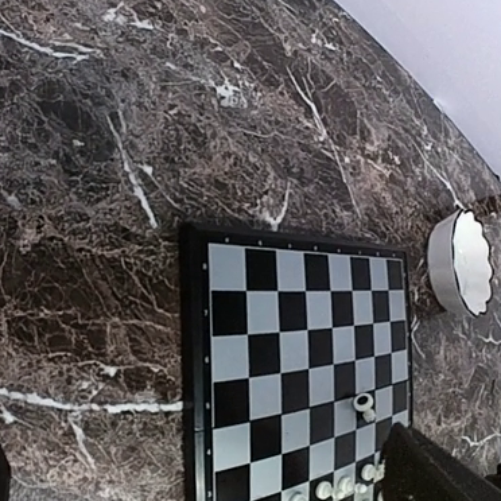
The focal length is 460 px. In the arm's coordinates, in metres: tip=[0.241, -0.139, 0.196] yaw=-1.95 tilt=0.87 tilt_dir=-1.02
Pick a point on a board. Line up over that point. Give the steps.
Board: pixel (296, 319)
Going straight down, the gripper lands at: (6, 381)
Error right in the picture ≈ 0.216 m
Error up in the picture ≈ 0.038 m
Picture right, in the arm's axes = (cos(yaw), sin(yaw)) = (cos(-1.95), sin(-1.95)) = (-0.370, -0.929)
Picture up, in the arm's axes = (-sin(yaw), cos(yaw)) = (0.929, -0.370)
Move = error right * picture right + error up * picture up = 0.216 * (-0.370, -0.929) + 0.038 * (0.929, -0.370) = (-0.045, -0.215) m
Target = tip + move = (0.241, -0.139) + (-0.045, -0.215) = (0.196, -0.354) m
Distance to move = sqrt((-0.045)^2 + (-0.215)^2) = 0.220 m
Already lined up (within 0.02 m)? 0.220 >= 0.02, so no
